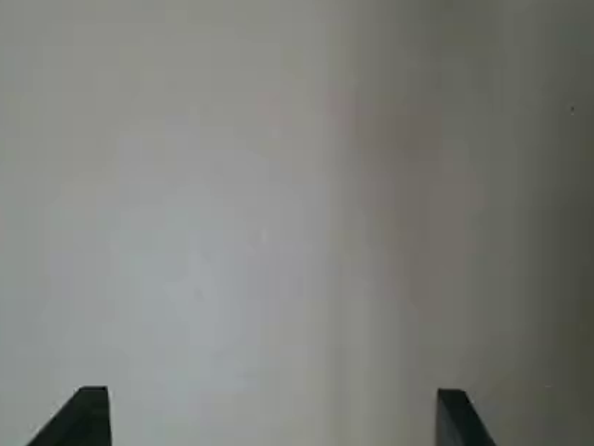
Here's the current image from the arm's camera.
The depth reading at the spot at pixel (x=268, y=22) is 56 centimetres.
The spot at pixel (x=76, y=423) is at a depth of 12 centimetres.
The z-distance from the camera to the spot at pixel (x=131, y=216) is 59 centimetres.
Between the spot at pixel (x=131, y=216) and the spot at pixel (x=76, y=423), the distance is 49 centimetres.
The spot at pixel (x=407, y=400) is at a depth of 62 centimetres.
